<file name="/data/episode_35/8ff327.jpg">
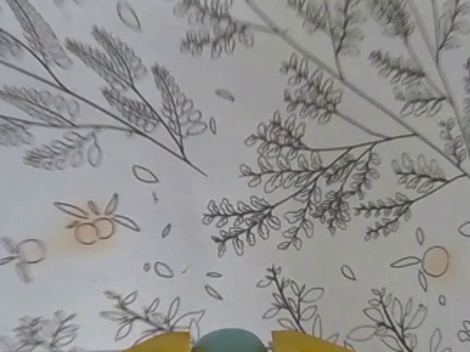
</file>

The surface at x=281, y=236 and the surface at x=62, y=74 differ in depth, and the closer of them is the surface at x=62, y=74.
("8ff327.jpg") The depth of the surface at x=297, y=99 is 14.2 cm.
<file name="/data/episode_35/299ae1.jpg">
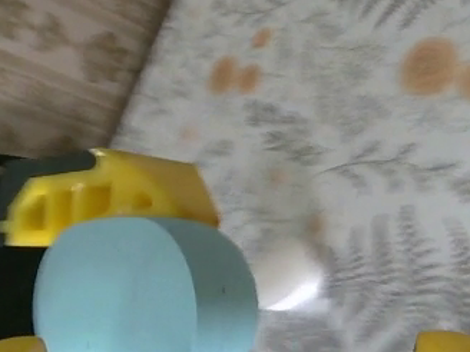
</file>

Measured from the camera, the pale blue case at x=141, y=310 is 11.5 cm away.
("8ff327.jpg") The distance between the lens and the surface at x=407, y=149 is 15.4 cm.
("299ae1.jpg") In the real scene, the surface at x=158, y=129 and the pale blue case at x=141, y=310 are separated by 48.3 cm, point to point.
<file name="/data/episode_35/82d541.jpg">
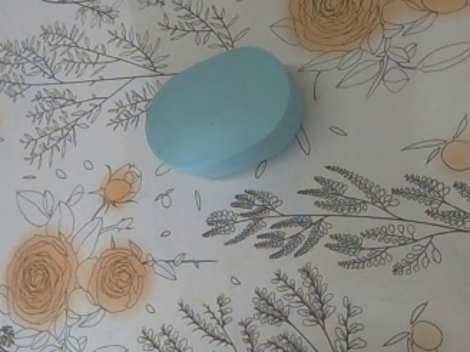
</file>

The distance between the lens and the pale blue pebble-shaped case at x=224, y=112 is 20.0 cm.
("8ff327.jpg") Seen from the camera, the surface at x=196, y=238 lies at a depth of 13.8 cm.
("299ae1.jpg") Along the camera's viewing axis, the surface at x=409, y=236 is 34.3 cm out.
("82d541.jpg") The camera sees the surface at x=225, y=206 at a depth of 22.0 cm.
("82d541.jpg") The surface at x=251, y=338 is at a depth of 20.4 cm.
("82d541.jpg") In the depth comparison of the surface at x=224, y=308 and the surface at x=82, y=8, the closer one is the surface at x=224, y=308.
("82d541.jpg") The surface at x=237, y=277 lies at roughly 21.1 cm from the camera.
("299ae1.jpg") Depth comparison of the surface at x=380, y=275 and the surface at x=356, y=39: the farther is the surface at x=356, y=39.
